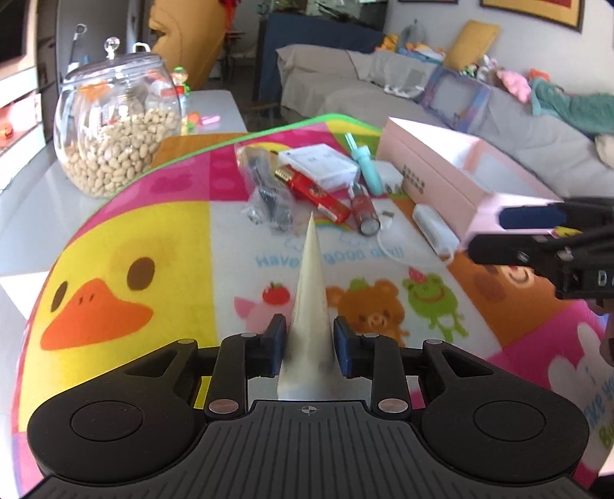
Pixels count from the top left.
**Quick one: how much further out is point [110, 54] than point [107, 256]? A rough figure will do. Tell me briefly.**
That's about 147 millimeters.

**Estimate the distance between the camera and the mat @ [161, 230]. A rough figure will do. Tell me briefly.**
That's 214 millimeters.

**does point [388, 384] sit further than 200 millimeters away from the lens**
Nope.

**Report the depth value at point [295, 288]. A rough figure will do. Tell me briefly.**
It's roughly 194 millimeters from the lens.

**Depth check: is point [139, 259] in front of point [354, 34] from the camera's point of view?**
Yep.

